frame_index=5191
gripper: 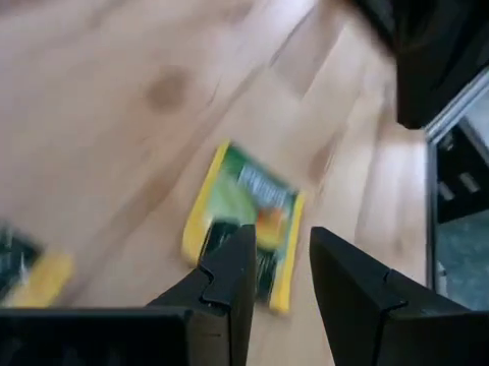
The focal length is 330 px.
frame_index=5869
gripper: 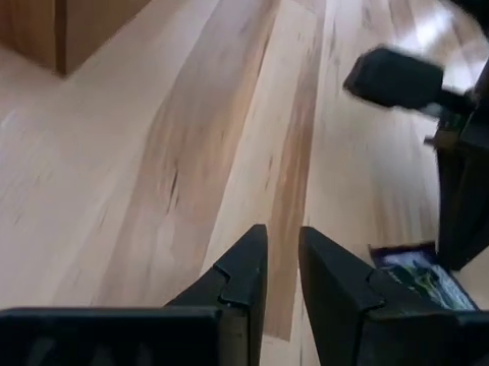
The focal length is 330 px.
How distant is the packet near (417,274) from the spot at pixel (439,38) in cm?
Around 38.8 cm.
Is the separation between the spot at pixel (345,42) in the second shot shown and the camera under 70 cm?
yes
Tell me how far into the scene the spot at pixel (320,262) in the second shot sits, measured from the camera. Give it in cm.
Around 7.9 cm.
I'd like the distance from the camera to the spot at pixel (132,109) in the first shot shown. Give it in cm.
Roughly 16.2 cm.
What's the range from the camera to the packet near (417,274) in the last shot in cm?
17.8 cm from the camera.
